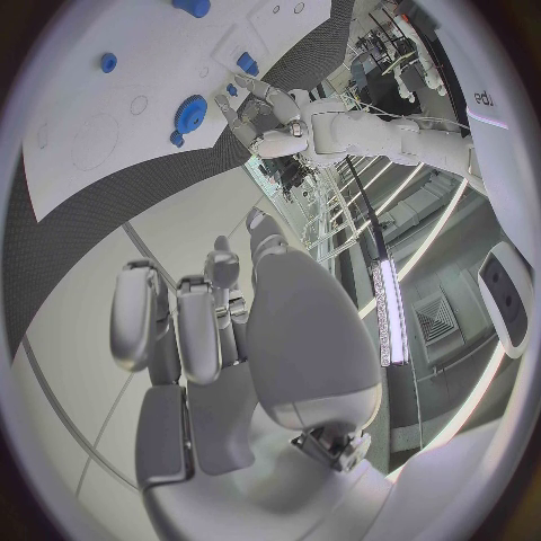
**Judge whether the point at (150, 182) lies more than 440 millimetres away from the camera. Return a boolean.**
False

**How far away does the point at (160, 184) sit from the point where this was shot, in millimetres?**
The depth is 283 millimetres.

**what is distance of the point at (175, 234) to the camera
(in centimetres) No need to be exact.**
Approximately 98 centimetres.

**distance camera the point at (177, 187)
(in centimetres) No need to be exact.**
Maybe 37 centimetres.

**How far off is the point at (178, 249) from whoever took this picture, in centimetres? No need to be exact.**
99 centimetres or so.

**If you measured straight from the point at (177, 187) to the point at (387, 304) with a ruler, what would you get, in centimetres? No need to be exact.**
Close to 80 centimetres.

